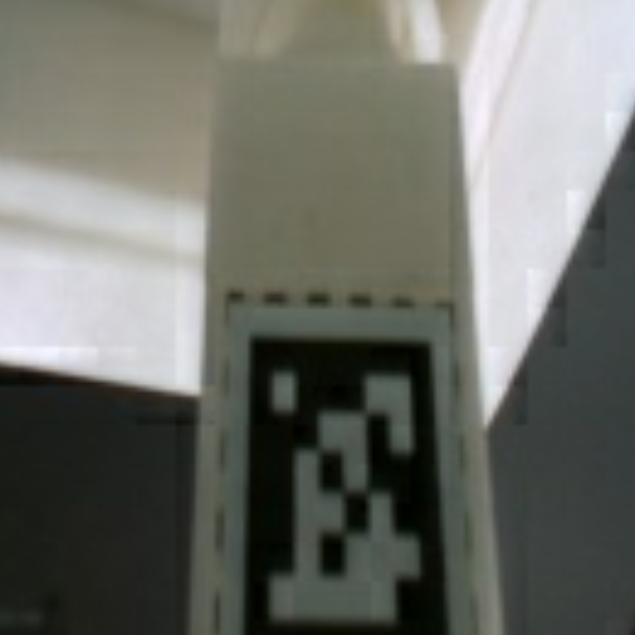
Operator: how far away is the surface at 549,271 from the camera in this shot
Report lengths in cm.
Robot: 13.6
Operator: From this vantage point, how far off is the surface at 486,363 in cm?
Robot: 14.7
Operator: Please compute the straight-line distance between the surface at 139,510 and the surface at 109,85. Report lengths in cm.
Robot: 10.1
